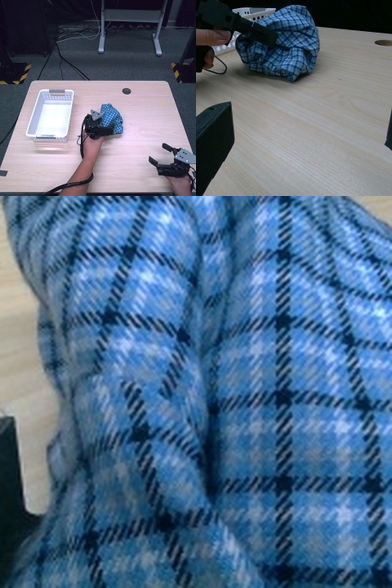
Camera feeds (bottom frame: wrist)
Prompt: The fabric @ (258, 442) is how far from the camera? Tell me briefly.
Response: The camera is 6.6 centimeters from the fabric @ (258, 442).

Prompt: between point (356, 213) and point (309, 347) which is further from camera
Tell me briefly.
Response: Farther: point (356, 213)

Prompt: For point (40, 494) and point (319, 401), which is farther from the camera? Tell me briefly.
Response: Point (40, 494) lies farther out.

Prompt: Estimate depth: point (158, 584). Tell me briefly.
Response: Approximately 6.0 centimeters.

